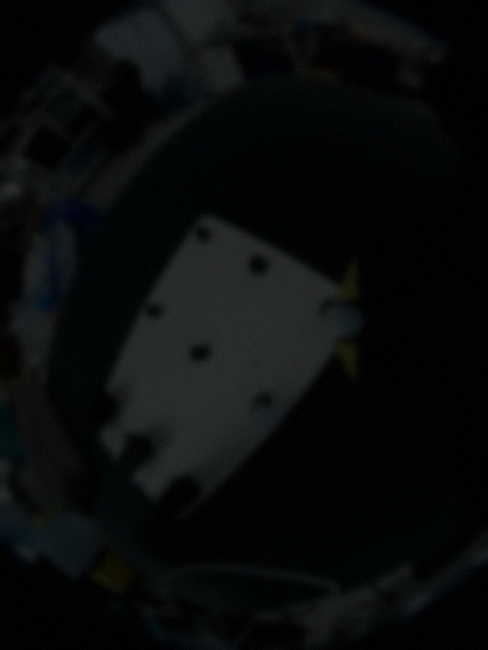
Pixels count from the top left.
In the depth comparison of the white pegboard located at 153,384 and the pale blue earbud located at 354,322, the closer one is the pale blue earbud.
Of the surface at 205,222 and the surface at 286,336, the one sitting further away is the surface at 205,222.
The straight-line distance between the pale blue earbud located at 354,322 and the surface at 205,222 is 0.15 meters.
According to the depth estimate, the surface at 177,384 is 0.17 meters from the camera.
